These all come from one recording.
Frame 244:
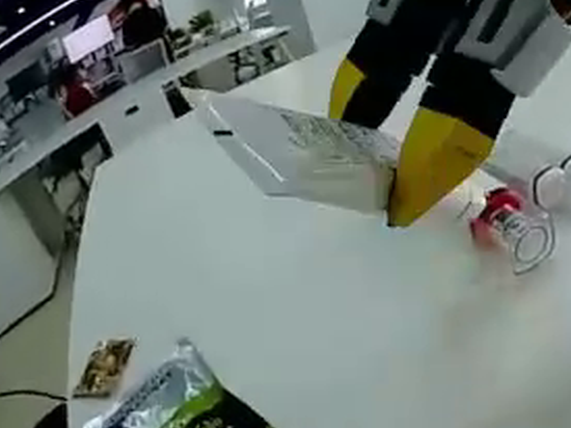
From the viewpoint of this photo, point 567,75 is 499 mm away.
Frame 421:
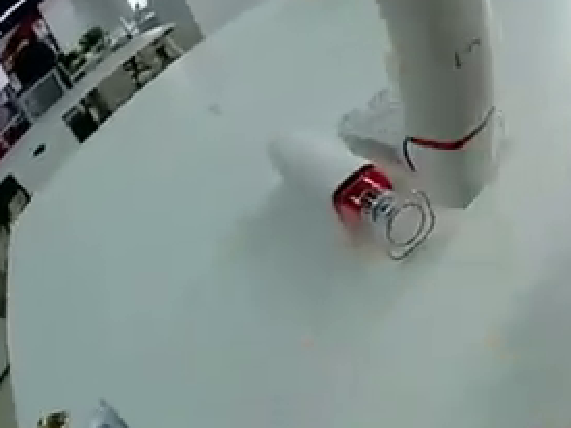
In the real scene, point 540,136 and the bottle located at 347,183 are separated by 140 mm, point to point.
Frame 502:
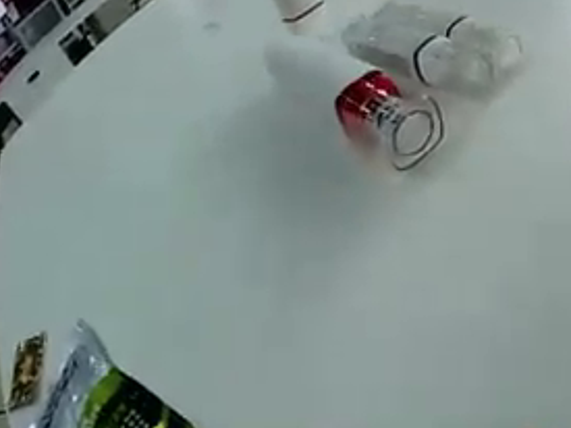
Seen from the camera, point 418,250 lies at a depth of 200 mm.
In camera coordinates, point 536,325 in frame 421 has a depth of 177 mm.
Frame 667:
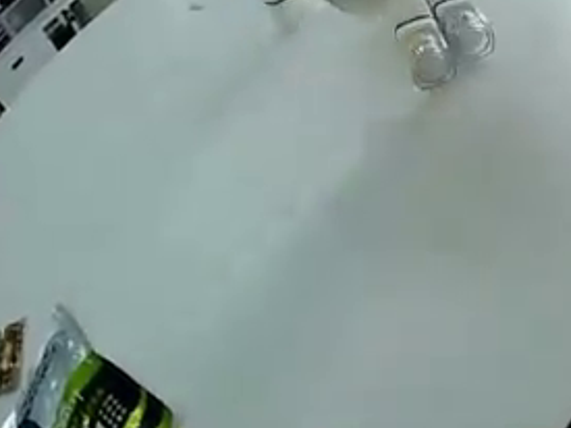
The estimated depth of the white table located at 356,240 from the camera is 208 mm.
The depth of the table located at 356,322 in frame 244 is 282 mm.
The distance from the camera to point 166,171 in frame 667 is 323 mm.
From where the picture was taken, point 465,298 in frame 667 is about 165 mm away.
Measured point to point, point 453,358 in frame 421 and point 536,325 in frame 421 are 44 mm apart.
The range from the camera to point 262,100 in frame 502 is 359 mm.
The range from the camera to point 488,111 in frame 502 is 233 mm.
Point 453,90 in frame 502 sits 258 mm from the camera.
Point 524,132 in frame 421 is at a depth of 274 mm.
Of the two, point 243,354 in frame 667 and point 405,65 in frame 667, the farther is point 405,65 in frame 667.
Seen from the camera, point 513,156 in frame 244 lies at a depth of 330 mm.
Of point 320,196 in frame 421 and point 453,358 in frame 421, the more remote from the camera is point 320,196 in frame 421.
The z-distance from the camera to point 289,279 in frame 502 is 229 mm.
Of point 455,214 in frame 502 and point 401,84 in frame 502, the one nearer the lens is point 455,214 in frame 502.
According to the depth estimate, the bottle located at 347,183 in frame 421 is 271 mm from the camera.
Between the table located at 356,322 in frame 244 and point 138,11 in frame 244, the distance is 4366 mm.
